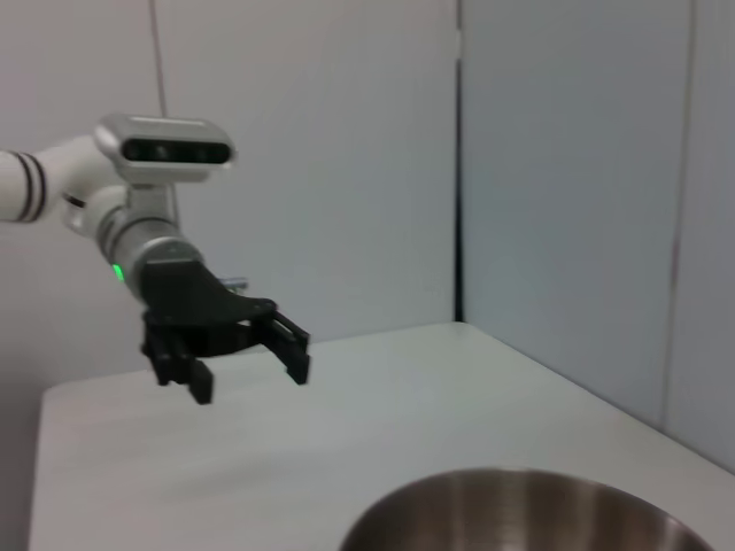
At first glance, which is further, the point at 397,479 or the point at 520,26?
the point at 520,26

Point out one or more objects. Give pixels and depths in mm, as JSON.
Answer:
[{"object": "bowl", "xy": [527, 511], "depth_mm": 483}]

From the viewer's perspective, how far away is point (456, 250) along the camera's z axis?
1061 mm

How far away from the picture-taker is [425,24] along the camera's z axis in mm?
952

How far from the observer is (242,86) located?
871 millimetres

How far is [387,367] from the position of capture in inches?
35.79

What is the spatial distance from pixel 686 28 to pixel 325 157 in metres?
0.467

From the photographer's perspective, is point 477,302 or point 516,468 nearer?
point 516,468

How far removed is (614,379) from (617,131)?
275 mm

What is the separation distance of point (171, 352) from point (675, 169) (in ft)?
1.601

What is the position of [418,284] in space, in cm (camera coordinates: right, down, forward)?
(6.6, 1.1, 104.6)

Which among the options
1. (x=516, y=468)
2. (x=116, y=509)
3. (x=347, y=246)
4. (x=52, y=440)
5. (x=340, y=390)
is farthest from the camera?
(x=347, y=246)

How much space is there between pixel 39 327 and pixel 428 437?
1.610ft

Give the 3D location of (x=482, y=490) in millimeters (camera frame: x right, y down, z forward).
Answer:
(75, 148, 485)

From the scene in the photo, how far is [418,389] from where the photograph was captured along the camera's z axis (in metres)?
0.840

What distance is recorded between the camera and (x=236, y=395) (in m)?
0.831

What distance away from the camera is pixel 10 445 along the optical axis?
34.21 inches

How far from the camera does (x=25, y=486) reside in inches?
34.77
